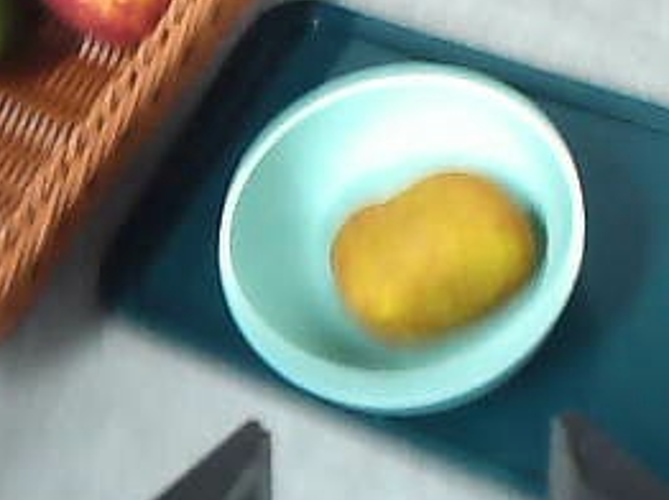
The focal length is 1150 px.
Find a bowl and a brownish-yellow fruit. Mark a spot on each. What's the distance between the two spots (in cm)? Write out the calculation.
Bowl: pixel (389, 126), depth: about 41.8 cm
Brownish-yellow fruit: pixel (427, 258), depth: about 37.4 cm
Offset across the image: about 4.7 cm
Depth offset = 41.8 - 37.4 = 4.4 cm
Distance = sqrt(offset across the image^2 + depth offset^2) = sqrt(4.7^2 + 4.4^2) = 6.4 cm
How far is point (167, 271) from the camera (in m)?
0.44
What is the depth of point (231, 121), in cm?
47.1
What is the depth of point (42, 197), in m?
0.40
